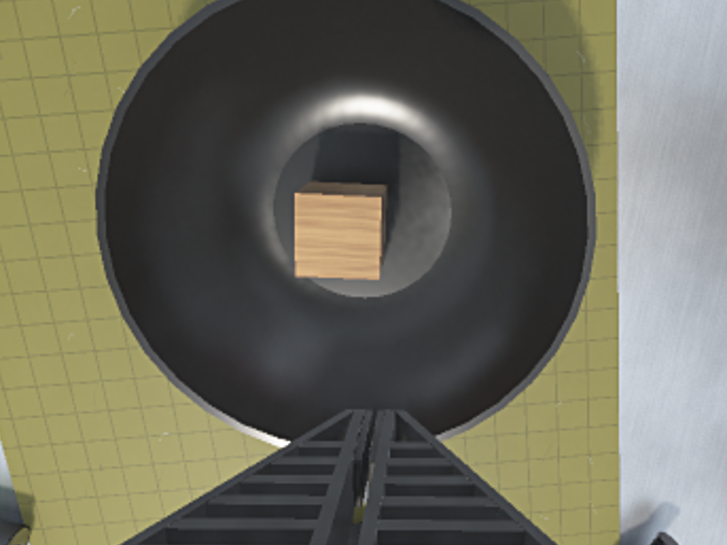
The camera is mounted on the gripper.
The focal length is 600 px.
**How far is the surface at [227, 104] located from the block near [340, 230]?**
approx. 0.062 m

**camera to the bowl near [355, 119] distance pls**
approx. 0.240 m

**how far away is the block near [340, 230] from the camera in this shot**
approx. 0.222 m

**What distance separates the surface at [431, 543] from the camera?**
approx. 0.073 m

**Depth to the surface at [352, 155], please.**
approx. 0.244 m

